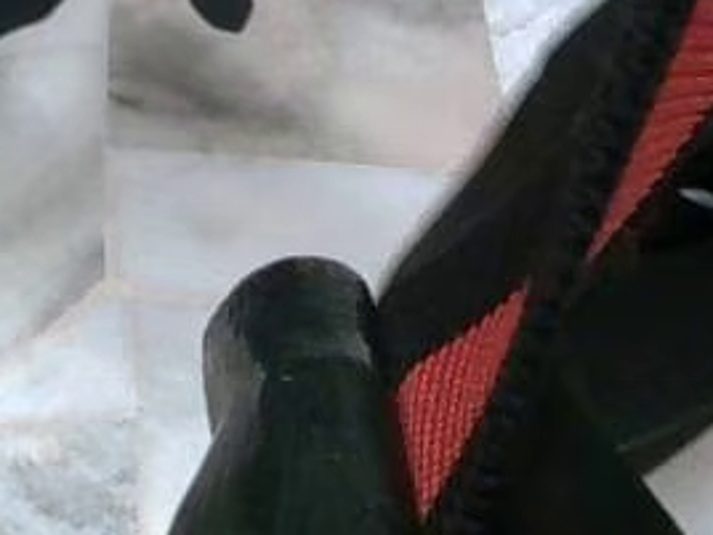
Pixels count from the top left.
The range from the camera to point (397, 89) is 87.0 cm.
In camera coordinates, point (67, 161) has a depth of 84.0 cm.
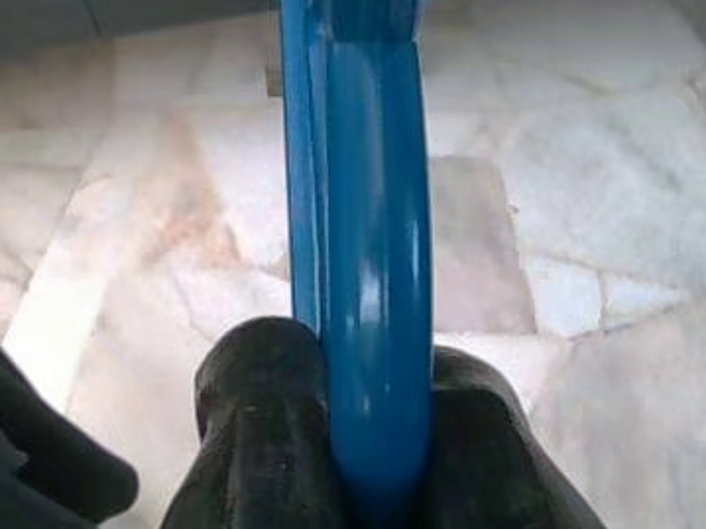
The range from the camera to point (118, 309) is 93.8 cm.
In camera coordinates, point (628, 189) has a depth of 97.7 cm.
